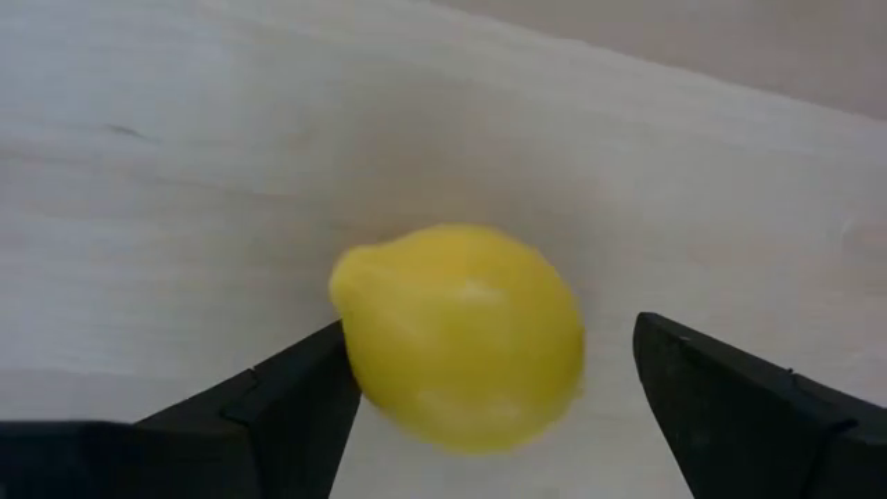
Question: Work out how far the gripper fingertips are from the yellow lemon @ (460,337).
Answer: 24 millimetres

